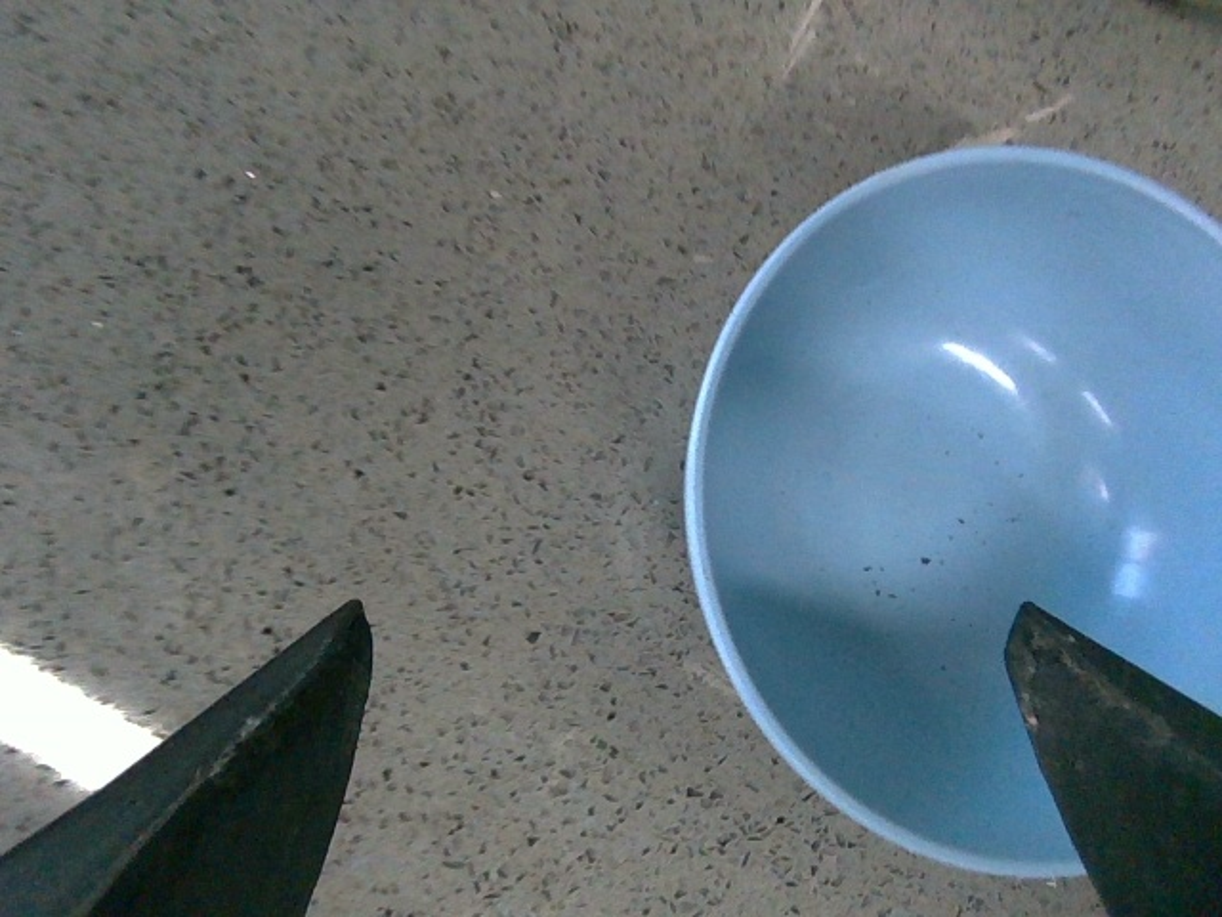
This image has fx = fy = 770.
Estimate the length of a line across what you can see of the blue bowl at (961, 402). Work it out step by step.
Physical span: about 12.6 cm
Edge pixels: (953, 151), (953, 864)
Span in the image = 864 - 151 = 713 px
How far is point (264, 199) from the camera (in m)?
0.181
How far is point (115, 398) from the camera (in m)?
0.173
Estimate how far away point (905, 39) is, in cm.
20.8
